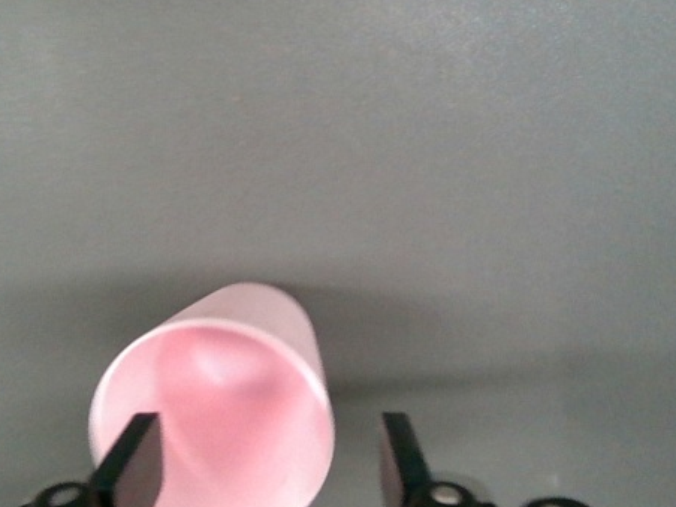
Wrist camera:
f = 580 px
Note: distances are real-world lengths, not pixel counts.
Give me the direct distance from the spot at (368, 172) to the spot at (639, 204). 4.5 inches
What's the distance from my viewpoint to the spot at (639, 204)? 9.9 inches
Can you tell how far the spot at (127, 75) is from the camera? 9.4 inches
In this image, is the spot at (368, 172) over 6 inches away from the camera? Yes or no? yes
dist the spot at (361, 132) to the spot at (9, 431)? 8.5 inches
